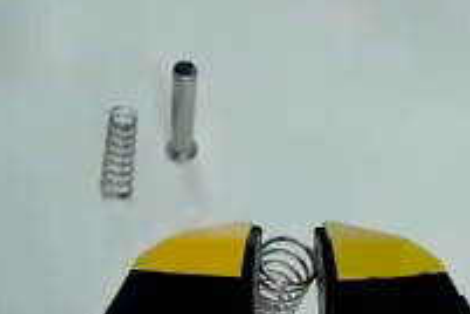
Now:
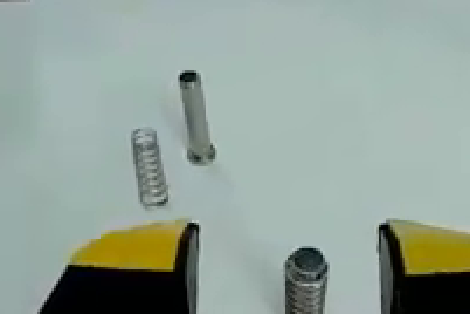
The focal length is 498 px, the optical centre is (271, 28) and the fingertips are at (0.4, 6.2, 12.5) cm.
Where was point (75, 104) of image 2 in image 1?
[62, 57]
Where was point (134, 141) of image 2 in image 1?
[112, 119]
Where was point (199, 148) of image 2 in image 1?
[180, 144]
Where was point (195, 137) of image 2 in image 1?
[178, 131]
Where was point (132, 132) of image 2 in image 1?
[111, 108]
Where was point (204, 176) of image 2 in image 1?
[179, 175]
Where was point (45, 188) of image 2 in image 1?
[4, 147]
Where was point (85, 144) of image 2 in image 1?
[61, 102]
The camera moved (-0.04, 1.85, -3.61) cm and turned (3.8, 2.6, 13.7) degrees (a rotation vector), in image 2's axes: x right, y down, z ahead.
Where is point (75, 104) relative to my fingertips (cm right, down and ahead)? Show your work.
In image 1: (62, 57)
Lens distortion: noticeable, but triangulation still works here
With the camera's turn undone = (62, 57) rotated by (-3.8, -2.6, -13.7) degrees = (50, 144)
Disparity in y = 144 − 104 = 40 px
Pixels from centre = 144 − 28 = 116 px
Depth = (focal length × move down − pixels from centre × move ahead) ÷ disparity = (498 × 1.85 − 116 × (-3.61)) ÷ 40 = (921.3 − (-418.76)) ÷ 40 = 1340.06 ÷ 40 = 33.5 cm
Right of the camera ≈ -14.0 cm
Down from the camera ≈ 5.4 cm
Offset = (right, down, depth) − fingertips = (-14.0, 5.4, 33.5) − (0.4, 6.2, 12.5) = (-14.4, -0.8, 21.0) cm
Is that point where the fingertips would close? no
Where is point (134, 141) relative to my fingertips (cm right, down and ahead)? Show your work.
In image 1: (112, 119)
Lens distortion: small
With the camera's turn undone = (112, 119) rotated by (-3.8, -2.6, -13.7) degrees = (115, 194)
Disparity in y = 194 − 141 = 53 px
Pixels from centre = 194 − 28 = 166 px
Depth = (focal length × move down − pixels from centre × move ahead) ÷ disparity = (498 × 1.85 − 166 × (-3.61)) ÷ 53 = (921.3 − (-599.26)) ÷ 53 = 1520.56 ÷ 53 = 28.7 cm
Right of the camera ≈ -8.3 cm
Down from the camera ≈ 6.8 cm
Offset = (right, down, depth) − fingertips = (-8.3, 6.8, 28.7) − (0.4, 6.2, 12.5) = (-8.7, 0.6, 16.2) cm
Is that point where the fingertips would close? no
